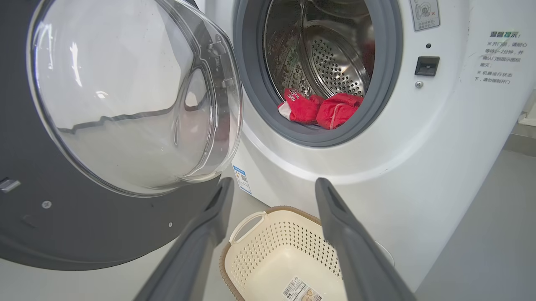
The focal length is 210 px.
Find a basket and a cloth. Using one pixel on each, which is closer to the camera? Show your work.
Basket: pixel (278, 261), depth ≈ 52.0 cm
Cloth: pixel (339, 107), depth ≈ 40.9 cm
Comparison: 40.9 < 52.0
Closer: cloth
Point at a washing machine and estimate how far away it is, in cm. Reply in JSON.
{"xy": [441, 51], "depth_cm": 21.6}
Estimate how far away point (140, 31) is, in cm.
20.9
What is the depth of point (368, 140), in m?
0.331
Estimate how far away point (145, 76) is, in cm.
21.3
